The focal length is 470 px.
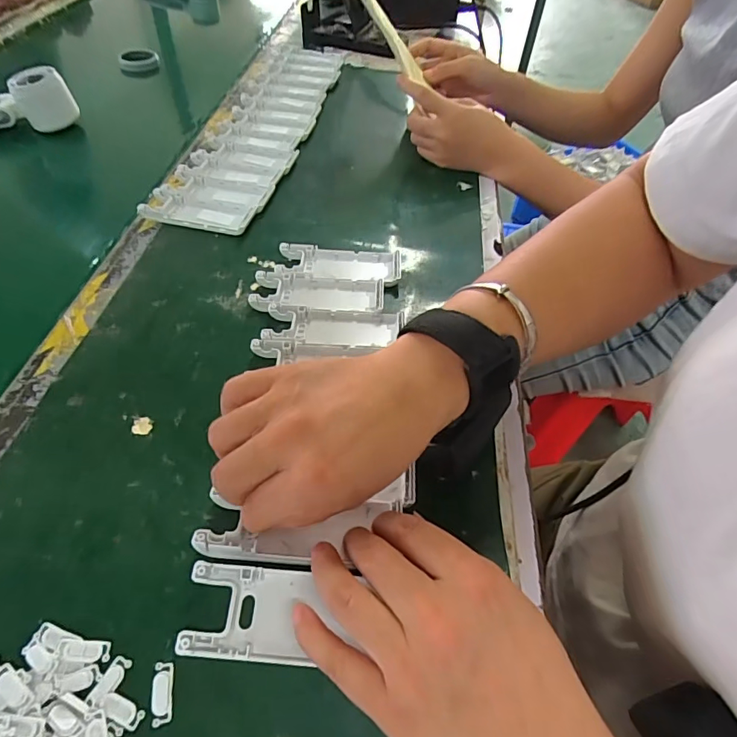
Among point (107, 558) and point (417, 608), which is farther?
point (107, 558)

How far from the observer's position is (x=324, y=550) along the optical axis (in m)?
0.22

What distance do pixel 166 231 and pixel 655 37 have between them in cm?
68.0

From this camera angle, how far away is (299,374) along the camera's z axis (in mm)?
225

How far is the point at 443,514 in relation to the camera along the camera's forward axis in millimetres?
264

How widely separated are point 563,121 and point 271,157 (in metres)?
0.44

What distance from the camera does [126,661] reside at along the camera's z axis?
212mm

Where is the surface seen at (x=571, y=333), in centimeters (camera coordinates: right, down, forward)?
(11.6, -2.0, 27.8)

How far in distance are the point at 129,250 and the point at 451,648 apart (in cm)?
40.6

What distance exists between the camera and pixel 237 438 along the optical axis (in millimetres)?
217

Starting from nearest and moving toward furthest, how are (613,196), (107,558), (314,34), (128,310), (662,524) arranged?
1. (662,524)
2. (107,558)
3. (613,196)
4. (128,310)
5. (314,34)

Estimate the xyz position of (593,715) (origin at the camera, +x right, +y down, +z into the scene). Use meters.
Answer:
(0.081, 0.126, 0.176)

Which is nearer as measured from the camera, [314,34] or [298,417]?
[298,417]

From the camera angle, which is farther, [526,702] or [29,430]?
[29,430]

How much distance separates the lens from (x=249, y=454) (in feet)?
0.68

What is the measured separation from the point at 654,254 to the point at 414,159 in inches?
13.49

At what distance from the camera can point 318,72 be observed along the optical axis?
695mm

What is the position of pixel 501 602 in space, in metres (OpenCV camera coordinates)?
(0.050, 0.088, 0.181)

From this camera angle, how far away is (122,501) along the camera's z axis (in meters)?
0.26

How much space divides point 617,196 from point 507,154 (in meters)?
0.25

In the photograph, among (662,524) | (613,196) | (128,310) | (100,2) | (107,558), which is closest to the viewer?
(662,524)

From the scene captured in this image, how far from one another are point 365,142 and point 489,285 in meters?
0.41

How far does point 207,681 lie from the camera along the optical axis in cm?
21.0
